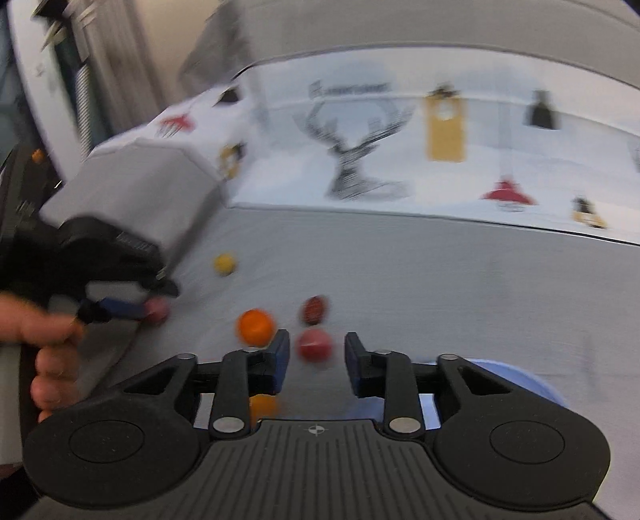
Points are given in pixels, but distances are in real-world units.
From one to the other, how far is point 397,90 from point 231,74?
0.34 meters

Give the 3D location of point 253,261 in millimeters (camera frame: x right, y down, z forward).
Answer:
(-82, -10, 371)

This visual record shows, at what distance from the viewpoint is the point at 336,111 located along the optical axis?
0.46 m

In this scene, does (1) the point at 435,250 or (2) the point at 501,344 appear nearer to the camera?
(2) the point at 501,344

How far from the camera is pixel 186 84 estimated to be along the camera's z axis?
0.61 meters

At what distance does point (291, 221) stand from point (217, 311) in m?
0.17

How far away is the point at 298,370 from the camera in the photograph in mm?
252

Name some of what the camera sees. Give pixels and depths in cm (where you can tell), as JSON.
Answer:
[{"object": "blue plate", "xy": [532, 384]}, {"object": "dark red fruit", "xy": [315, 310], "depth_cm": 28.2}, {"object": "orange fruit", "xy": [256, 326], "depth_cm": 26.6}, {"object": "grey sofa seat", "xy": [440, 280], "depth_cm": 29.3}]

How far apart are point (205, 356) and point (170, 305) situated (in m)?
0.10

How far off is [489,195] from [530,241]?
0.350 ft

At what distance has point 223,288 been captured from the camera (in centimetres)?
34.4

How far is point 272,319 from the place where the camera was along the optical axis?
0.30 meters

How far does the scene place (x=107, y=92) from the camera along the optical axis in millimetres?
534

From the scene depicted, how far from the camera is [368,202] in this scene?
418 millimetres

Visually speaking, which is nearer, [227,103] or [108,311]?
[108,311]

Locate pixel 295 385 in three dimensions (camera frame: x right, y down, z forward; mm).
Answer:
(-20, 100, 242)

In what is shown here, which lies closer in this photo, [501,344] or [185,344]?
[501,344]

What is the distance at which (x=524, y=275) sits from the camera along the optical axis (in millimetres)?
269
